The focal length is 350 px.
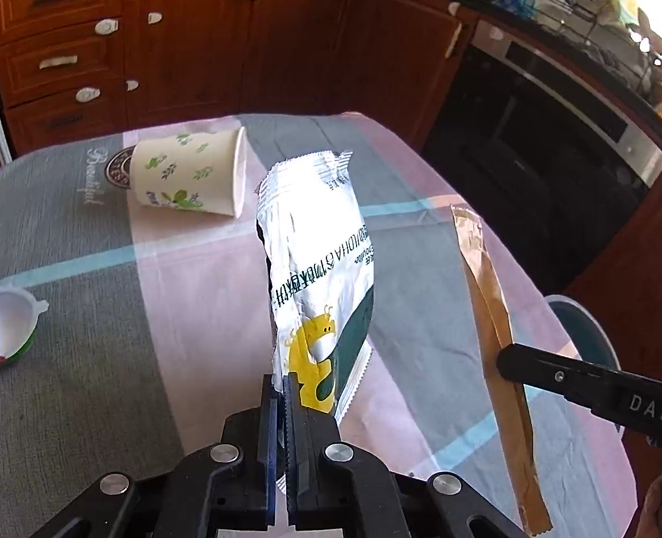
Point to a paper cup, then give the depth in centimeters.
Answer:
(191, 176), 21.8 centimeters

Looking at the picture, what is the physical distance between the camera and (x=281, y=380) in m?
0.110

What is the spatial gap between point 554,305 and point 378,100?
98.1 cm

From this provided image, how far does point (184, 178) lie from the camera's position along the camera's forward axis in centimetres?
21.8

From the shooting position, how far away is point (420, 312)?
0.838 feet

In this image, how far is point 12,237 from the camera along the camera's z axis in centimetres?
19.1

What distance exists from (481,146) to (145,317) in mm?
940

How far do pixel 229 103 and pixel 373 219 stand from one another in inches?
41.95

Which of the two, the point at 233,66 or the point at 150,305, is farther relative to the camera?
the point at 233,66

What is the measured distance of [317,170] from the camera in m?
0.136

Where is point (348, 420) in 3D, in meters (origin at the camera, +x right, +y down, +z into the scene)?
(0.012, 0.085, 0.185)

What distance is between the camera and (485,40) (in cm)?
72.3

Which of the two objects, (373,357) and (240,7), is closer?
(373,357)

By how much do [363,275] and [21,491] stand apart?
215mm

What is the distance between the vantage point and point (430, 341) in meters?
0.241

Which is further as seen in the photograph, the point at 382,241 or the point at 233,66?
the point at 233,66

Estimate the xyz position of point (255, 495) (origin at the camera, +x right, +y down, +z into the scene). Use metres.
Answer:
(-0.015, 0.050, 0.064)

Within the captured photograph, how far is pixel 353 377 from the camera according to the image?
0.580 feet

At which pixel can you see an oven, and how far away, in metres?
(543, 128), 0.684 metres
